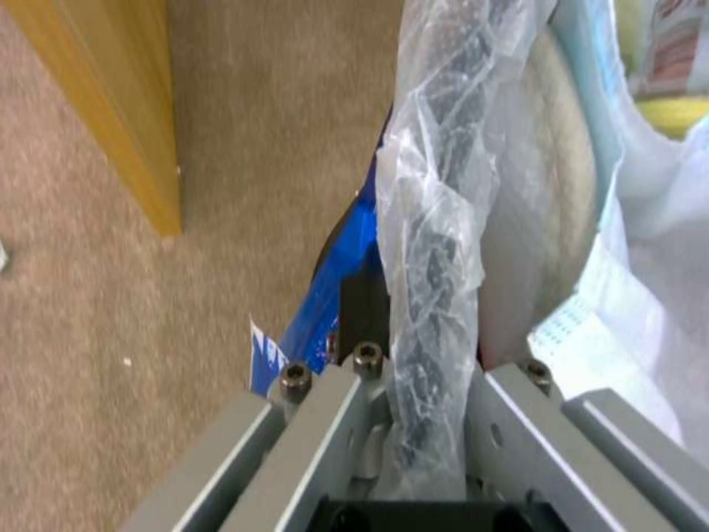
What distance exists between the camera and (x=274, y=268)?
427 millimetres

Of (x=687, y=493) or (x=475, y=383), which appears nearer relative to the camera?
(x=687, y=493)

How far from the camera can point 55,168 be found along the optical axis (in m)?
0.43

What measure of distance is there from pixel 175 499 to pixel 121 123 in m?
0.30

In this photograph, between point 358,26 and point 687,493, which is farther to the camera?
point 358,26

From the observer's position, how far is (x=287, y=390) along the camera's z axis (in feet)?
0.32

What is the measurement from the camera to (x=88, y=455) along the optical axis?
355 millimetres

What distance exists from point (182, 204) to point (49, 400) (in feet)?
0.67

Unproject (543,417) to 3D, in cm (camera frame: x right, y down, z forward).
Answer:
(4.1, 2.4, 7.6)

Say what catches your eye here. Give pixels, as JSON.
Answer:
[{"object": "bin liner", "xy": [318, 311]}]

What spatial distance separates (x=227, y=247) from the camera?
1.399ft

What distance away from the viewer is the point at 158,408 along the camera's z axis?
1.224 ft

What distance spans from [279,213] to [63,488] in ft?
0.99

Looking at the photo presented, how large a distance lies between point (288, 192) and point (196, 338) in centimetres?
16.9

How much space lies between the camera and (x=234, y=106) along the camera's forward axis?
47.8 centimetres

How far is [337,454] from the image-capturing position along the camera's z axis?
7.9 cm

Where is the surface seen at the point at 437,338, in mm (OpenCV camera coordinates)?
(22, 14, 93)

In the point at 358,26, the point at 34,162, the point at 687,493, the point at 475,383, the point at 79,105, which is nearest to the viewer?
the point at 687,493
